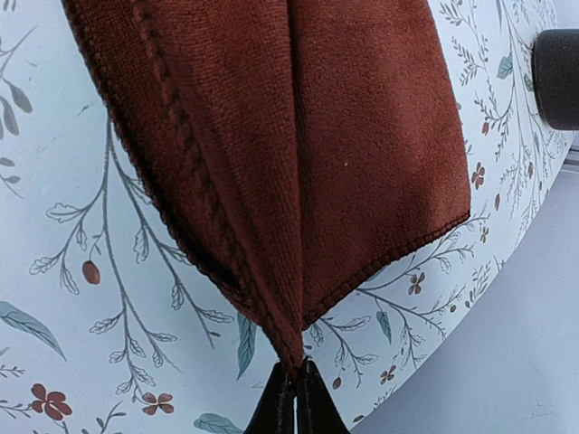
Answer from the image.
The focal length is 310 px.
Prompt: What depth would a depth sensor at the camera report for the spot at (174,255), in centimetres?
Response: 9.4 cm

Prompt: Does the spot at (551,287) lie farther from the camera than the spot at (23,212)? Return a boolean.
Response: true

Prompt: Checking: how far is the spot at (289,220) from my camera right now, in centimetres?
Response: 9.2 cm

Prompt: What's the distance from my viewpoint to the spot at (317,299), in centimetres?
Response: 11.8 cm

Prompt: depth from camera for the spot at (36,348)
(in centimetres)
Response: 7.5 cm

